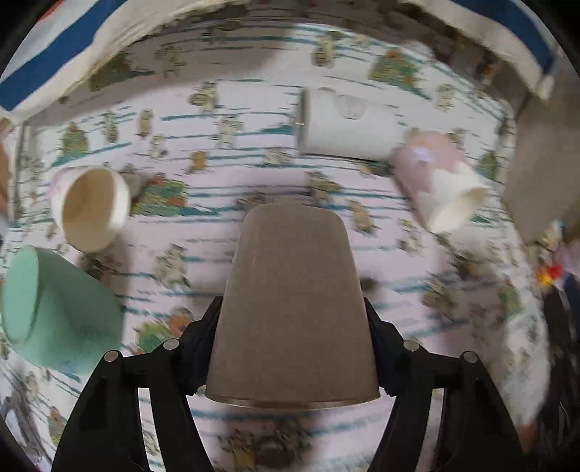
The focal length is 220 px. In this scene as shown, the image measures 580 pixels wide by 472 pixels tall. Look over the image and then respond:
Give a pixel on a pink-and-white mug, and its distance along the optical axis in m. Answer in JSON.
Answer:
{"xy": [439, 181], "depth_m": 0.167}

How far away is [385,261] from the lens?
0.626 ft

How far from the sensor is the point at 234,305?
0.09m

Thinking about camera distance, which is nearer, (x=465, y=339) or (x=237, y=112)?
(x=465, y=339)

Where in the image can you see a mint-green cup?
(61, 309)

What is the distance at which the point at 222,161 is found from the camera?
0.24 m

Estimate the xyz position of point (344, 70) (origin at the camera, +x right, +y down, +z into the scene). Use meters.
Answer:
(0.071, -0.221, 0.217)

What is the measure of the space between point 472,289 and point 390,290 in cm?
12.3

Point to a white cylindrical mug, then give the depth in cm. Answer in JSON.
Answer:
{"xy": [344, 125], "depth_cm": 20.0}

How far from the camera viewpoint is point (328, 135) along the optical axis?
0.21 meters

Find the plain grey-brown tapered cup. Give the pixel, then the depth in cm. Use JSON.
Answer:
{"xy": [290, 309], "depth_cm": 8.2}

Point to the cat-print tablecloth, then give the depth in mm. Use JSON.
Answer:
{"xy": [225, 170], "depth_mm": 230}

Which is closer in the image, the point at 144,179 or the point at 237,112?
the point at 144,179

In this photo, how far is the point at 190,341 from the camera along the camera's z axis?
0.247 feet

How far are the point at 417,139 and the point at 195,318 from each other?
26.6 cm

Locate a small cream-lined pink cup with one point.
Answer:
(90, 210)

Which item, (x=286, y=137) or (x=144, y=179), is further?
(x=286, y=137)

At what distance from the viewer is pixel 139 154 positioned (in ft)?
0.77

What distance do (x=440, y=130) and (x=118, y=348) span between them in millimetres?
490

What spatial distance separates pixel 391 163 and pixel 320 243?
0.688ft

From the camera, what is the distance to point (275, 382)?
6.3cm

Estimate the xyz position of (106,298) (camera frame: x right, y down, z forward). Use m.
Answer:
(-0.144, 0.044, 0.128)

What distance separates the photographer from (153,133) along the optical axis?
23.8 cm
